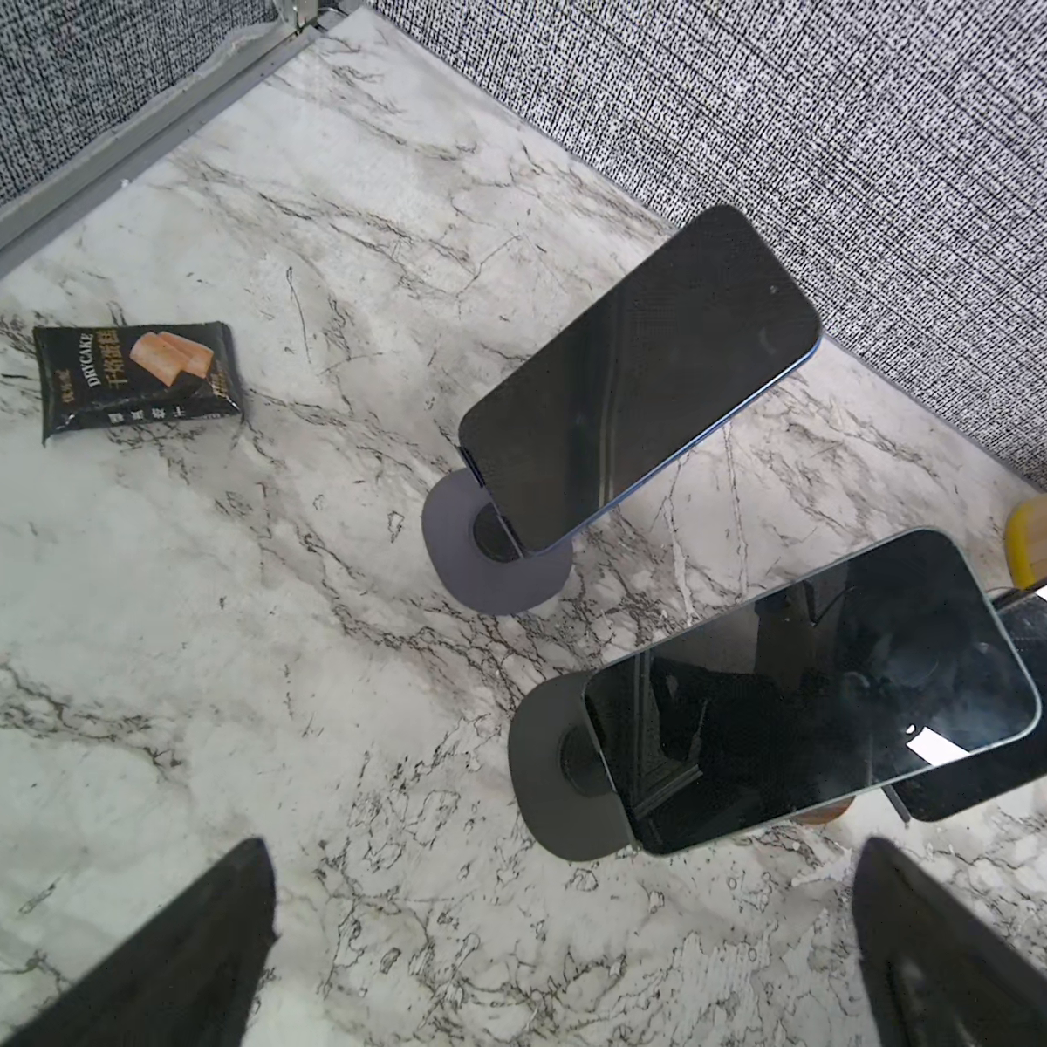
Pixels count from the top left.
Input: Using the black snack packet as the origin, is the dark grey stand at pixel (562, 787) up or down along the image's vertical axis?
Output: down
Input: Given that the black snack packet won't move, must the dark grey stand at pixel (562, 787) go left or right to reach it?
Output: left
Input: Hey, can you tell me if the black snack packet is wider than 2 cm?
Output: yes
